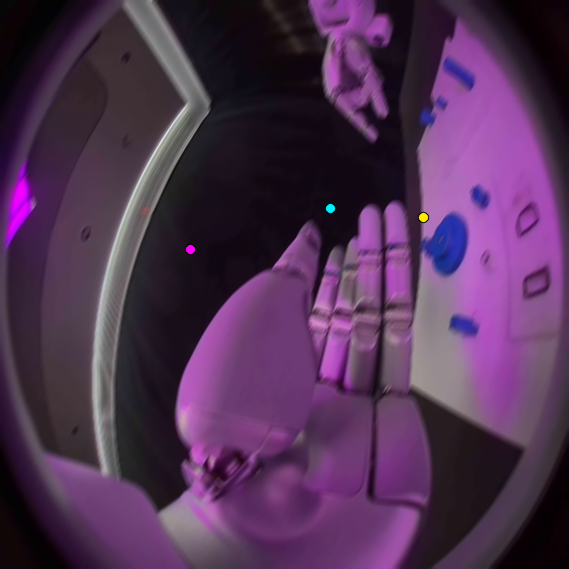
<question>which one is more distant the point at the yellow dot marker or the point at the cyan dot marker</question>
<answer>the point at the cyan dot marker</answer>
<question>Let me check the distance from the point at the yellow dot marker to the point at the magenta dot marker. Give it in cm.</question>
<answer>~94.8 cm</answer>
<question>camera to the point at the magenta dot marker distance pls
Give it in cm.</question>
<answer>~77.2 cm</answer>
